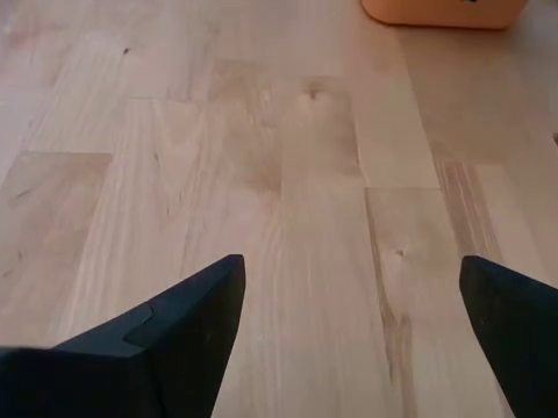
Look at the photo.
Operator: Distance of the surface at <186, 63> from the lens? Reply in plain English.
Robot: From where the picture was taken, the surface at <186, 63> is about 10.5 inches away.
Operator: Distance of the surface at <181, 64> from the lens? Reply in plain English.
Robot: From where the picture was taken, the surface at <181, 64> is about 10.4 inches away.
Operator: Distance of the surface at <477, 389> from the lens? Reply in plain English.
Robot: From where the picture was taken, the surface at <477, 389> is about 6.1 inches away.
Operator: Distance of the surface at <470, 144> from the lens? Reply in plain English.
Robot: From where the picture was taken, the surface at <470, 144> is about 9.2 inches away.
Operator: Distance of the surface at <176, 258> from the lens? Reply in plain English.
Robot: From where the picture was taken, the surface at <176, 258> is about 7.3 inches away.
